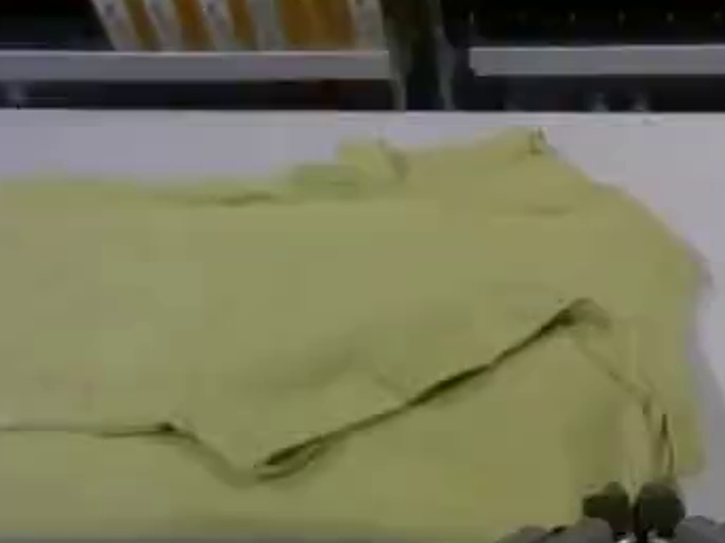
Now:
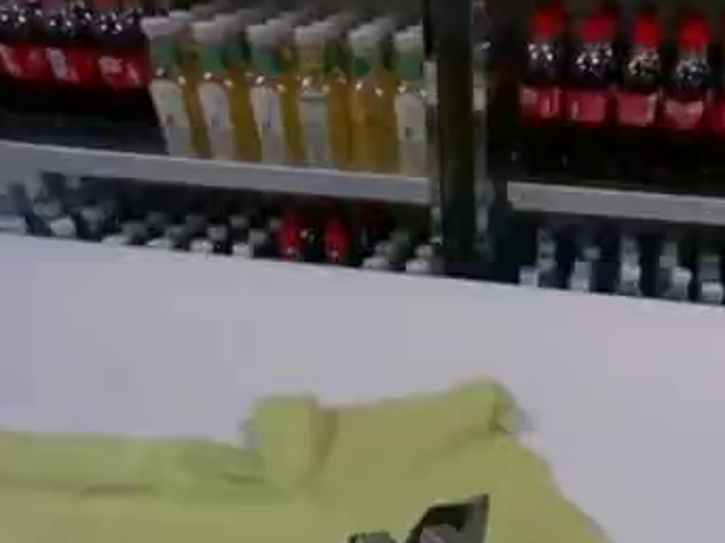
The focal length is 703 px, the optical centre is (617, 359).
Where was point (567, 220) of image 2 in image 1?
[532, 86]
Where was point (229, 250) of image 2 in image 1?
hidden
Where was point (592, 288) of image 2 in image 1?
hidden
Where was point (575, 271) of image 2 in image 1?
hidden
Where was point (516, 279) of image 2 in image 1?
hidden
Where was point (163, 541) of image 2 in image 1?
[168, 320]
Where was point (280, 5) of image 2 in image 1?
out of view
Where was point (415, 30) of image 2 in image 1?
out of view
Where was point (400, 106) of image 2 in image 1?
out of view
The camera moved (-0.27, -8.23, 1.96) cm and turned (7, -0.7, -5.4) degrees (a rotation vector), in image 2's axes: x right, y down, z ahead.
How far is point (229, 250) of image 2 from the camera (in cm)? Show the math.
Same point in image 1: hidden, so can't triangulate
Depth by eye ≈ 116.4 cm
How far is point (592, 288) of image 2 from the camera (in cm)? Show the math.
Same point in image 1: hidden, so can't triangulate
Depth by eye ≈ 116.7 cm
